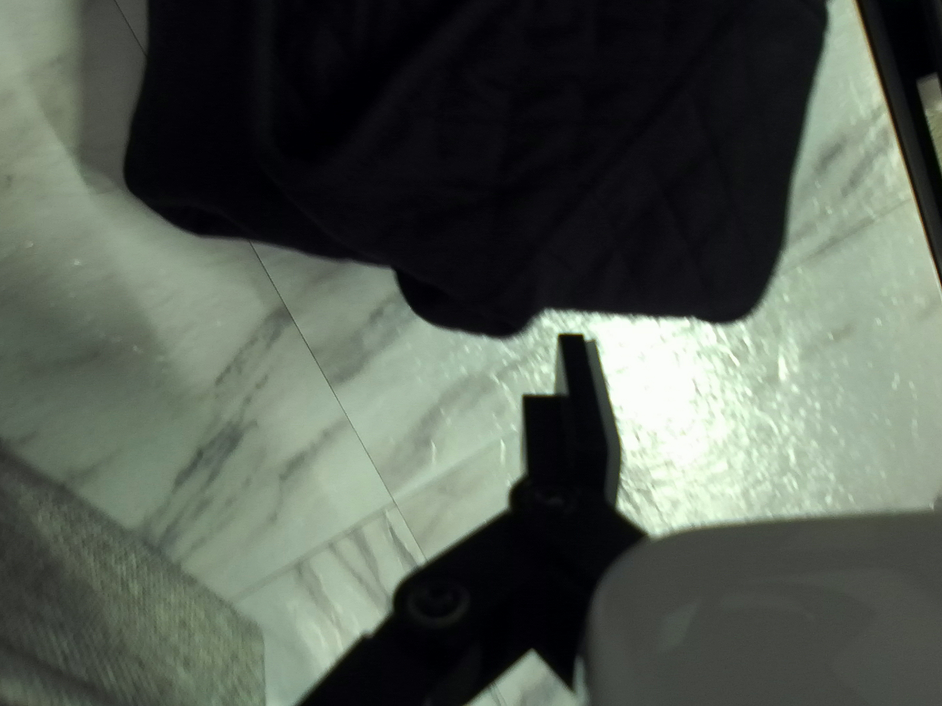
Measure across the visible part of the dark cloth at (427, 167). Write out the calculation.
True size: about 22.7 cm
Endpoints: (125, 167), (792, 167)
Size in pixels = 792 - 125 = 667 px
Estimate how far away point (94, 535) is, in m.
0.24
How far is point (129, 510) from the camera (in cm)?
26.7
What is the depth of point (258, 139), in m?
0.18
